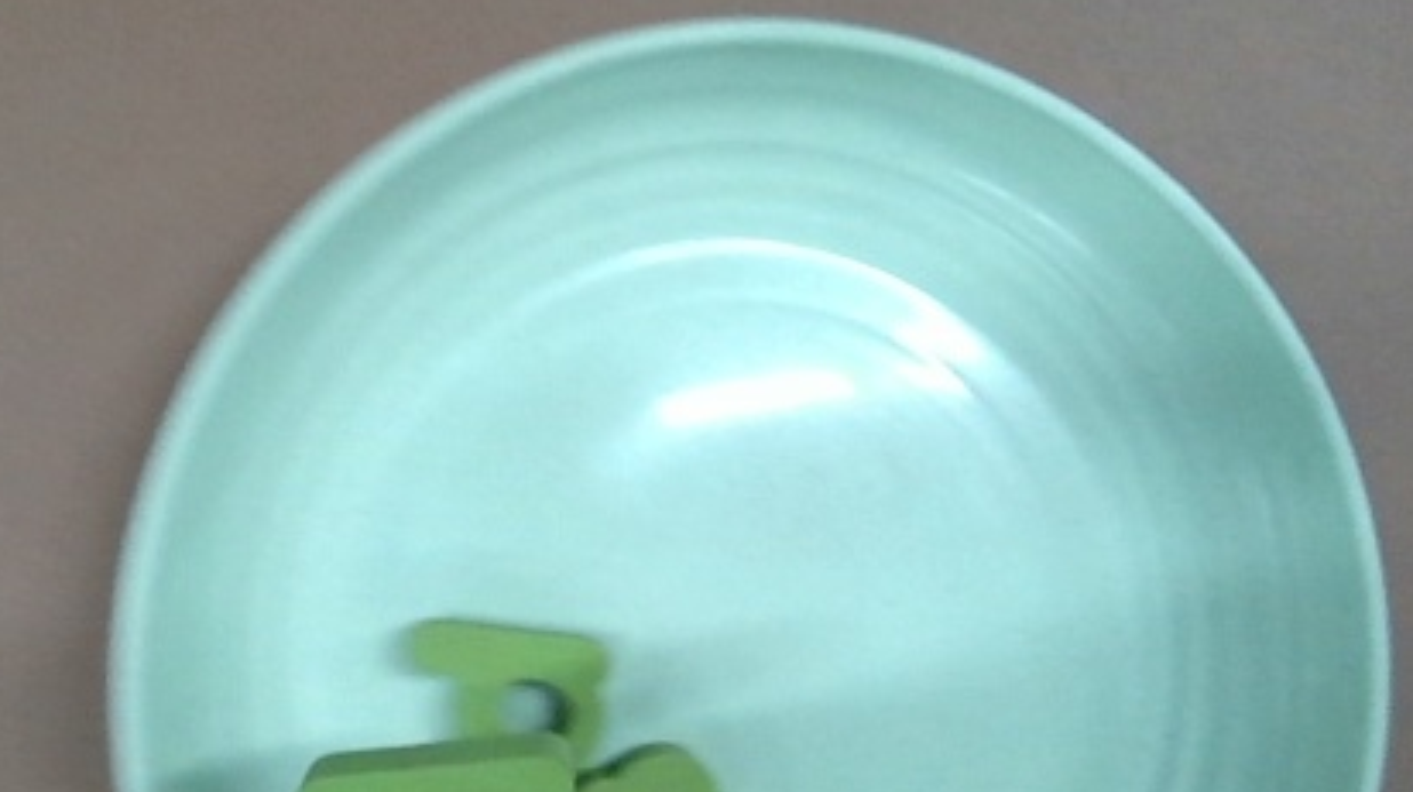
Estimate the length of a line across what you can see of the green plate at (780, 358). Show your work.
Physical span ≈ 19.2 cm
Edges: (174, 410), (1382, 678)
Span in the image = √((1382 - 174)² + (678 - 410)²) = 1237 px
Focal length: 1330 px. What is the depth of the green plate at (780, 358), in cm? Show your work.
Distance = focal length × physical span / span in the image = 1330 × 19.2 / 1237 = 20.6 cm
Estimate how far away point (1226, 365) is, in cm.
21.6
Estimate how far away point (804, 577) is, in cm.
22.4
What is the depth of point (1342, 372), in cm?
24.2
